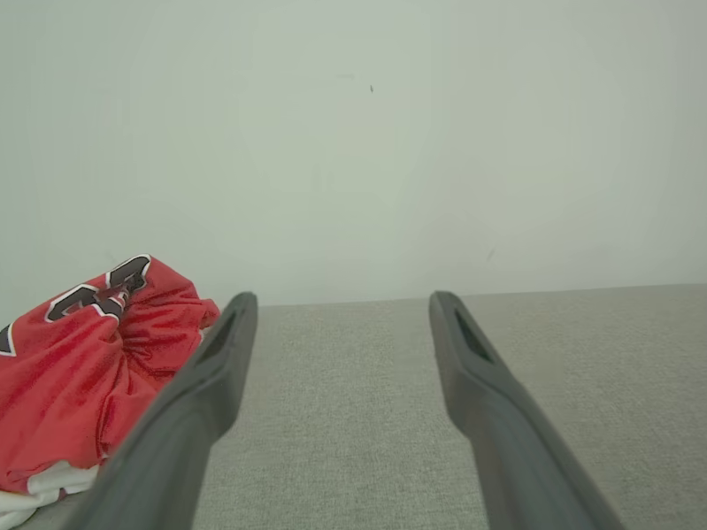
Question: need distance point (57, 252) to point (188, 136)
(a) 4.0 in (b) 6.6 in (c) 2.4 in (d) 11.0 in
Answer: d

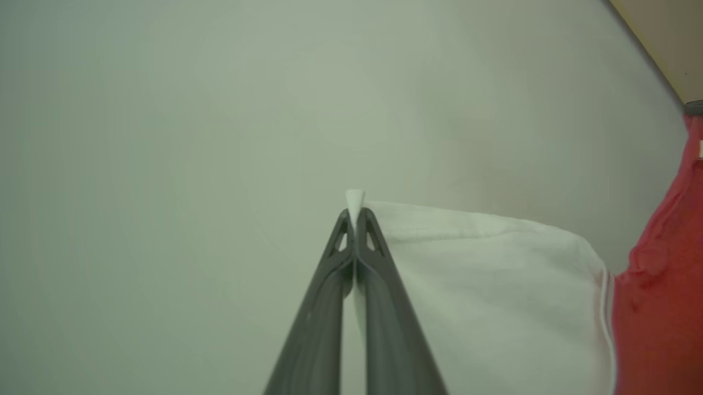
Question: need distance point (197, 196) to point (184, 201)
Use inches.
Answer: 0.7 in

